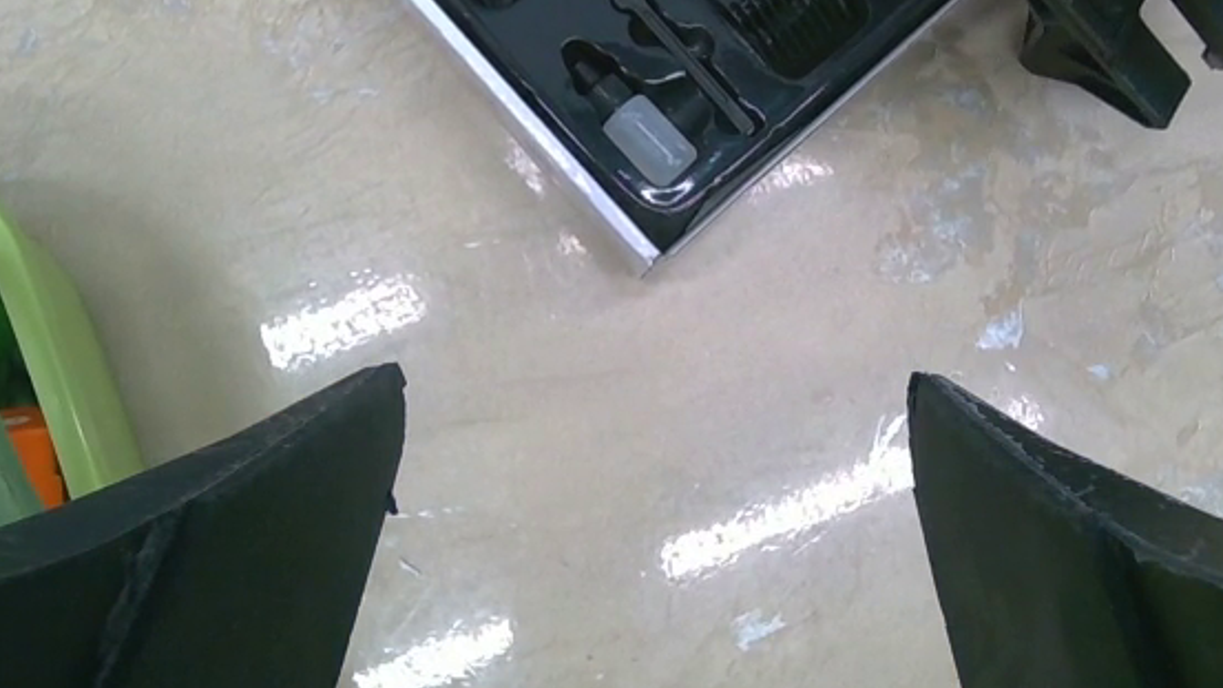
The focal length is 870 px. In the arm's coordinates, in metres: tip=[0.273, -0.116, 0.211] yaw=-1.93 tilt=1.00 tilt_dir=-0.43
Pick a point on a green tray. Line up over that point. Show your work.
Green tray: pixel (63, 357)
Going straight down, the gripper lands at: (611, 381)
Offset right in the picture ~ -0.160 m
Offset up in the picture ~ 0.005 m
Picture right, in the arm's axes = (cos(yaw), sin(yaw)) = (cos(-1.93), sin(-1.93)) = (-0.352, -0.936)
Picture up, in the arm's axes = (-sin(yaw), cos(yaw)) = (0.936, -0.352)
Move = offset right * picture right + offset up * picture up = -0.160 * (-0.352, -0.936) + 0.005 * (0.936, -0.352) = (0.061, 0.148) m
Target = tip + move = (0.273, -0.116) + (0.061, 0.148) = (0.334, 0.032) m
Length of the move = sqrt(0.061**2 + 0.148**2) = 0.160 m
Lined up before the move (within 0.02 m)? 0.160 >= 0.02, so no
